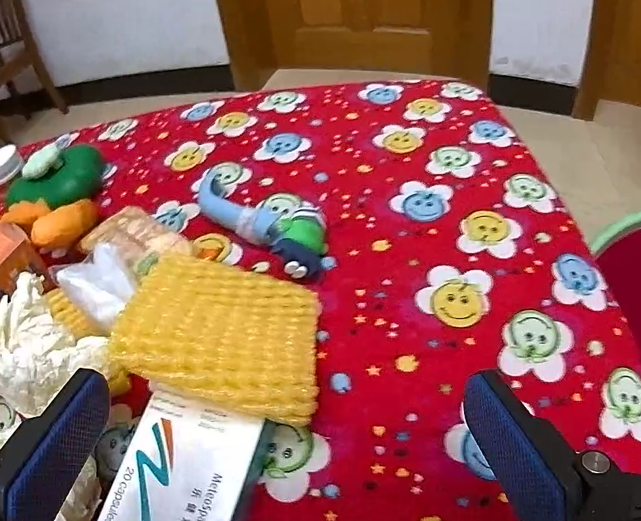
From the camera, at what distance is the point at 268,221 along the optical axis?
0.225m

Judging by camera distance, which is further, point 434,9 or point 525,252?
point 434,9

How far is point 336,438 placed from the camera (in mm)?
161

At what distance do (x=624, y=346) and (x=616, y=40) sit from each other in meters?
1.707

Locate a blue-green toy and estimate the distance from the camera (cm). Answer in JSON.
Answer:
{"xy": [273, 224], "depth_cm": 22.4}

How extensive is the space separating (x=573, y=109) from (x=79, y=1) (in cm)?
205.7

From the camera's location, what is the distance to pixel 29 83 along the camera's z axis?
168.3cm

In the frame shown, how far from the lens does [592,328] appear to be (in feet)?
0.584

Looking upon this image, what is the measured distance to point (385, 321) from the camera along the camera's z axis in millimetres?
197

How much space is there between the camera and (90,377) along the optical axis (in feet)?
0.310

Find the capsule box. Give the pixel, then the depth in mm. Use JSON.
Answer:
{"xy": [184, 487], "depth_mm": 131}

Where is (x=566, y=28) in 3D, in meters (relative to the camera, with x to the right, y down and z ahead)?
(0.848, -0.768, 1.090)

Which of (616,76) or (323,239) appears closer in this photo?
(323,239)

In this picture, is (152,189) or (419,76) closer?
(152,189)

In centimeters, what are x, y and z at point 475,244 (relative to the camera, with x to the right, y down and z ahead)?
(8.6, -0.8, 22.2)

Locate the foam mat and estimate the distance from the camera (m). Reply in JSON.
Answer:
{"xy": [225, 337], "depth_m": 0.149}

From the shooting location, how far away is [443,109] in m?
0.325

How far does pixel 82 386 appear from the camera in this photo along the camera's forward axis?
9.0 cm

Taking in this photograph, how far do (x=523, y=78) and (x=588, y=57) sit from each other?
27.0 centimetres

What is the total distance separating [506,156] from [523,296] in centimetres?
12.5
